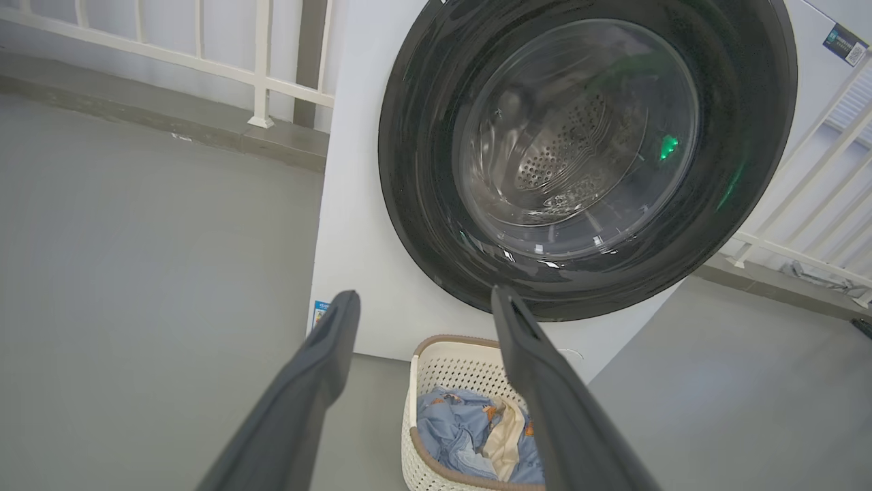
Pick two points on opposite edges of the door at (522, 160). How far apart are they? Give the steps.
Actual size ≈ 45.8 cm
Endpoints: (379, 160), (778, 160)
Size in the image = 778 − 379 = 399 px
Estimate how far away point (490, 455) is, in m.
0.506
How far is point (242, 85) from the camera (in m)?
1.133
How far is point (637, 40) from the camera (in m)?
0.352
